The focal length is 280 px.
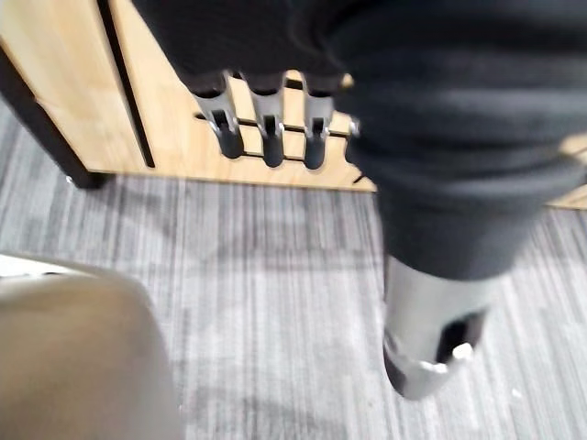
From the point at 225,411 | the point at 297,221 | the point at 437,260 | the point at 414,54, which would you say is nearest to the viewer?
the point at 414,54

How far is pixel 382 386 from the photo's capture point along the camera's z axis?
68.3 centimetres

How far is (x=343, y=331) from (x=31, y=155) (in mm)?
847

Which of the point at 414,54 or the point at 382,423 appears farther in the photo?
the point at 382,423

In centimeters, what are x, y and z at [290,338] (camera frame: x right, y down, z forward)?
(-2.6, 26.2, 66.0)

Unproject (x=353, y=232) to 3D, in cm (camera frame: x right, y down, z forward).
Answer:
(15.3, 1.1, 80.6)

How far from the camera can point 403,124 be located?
2.24 inches

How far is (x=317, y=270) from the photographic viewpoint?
73.7 cm

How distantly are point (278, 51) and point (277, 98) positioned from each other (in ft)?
0.21

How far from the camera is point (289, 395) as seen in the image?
61.7cm

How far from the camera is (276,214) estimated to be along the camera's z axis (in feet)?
2.50

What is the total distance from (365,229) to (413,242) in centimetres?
76.5

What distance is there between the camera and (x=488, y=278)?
0.07 meters

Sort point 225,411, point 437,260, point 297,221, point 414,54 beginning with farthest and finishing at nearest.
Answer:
1. point 297,221
2. point 225,411
3. point 437,260
4. point 414,54

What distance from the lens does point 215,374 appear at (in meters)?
0.59

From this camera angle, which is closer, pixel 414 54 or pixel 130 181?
pixel 414 54

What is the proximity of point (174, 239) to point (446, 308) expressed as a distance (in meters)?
0.68

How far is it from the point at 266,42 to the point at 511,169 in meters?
0.07

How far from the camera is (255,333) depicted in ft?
2.11

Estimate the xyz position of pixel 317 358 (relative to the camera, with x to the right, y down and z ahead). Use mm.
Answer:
(40, 311, 662)

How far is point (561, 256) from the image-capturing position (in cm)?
100.8

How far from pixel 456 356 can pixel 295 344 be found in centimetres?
62.3
